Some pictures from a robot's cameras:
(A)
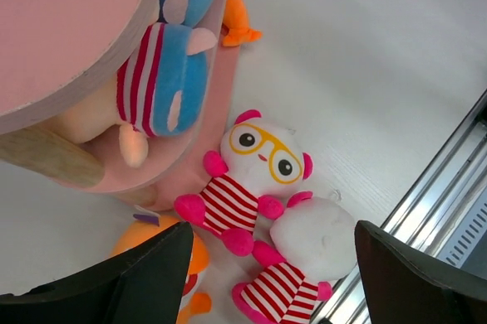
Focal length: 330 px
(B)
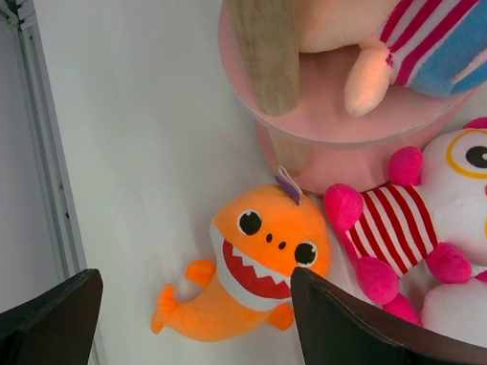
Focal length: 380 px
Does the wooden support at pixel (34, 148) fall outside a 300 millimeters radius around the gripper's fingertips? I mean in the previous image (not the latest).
no

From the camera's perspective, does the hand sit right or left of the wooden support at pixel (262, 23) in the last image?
left

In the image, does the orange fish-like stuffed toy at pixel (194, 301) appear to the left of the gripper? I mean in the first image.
yes

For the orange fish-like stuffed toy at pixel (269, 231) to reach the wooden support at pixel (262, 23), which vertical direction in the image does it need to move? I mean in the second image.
up

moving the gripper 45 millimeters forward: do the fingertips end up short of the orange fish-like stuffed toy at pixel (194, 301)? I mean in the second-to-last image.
yes

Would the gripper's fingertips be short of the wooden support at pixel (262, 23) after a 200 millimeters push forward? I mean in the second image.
no

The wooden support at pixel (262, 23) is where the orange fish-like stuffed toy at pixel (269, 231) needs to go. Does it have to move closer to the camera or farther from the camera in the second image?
closer

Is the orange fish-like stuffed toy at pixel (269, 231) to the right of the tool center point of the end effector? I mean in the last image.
yes

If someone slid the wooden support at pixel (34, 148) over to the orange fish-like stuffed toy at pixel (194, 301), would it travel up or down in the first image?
down

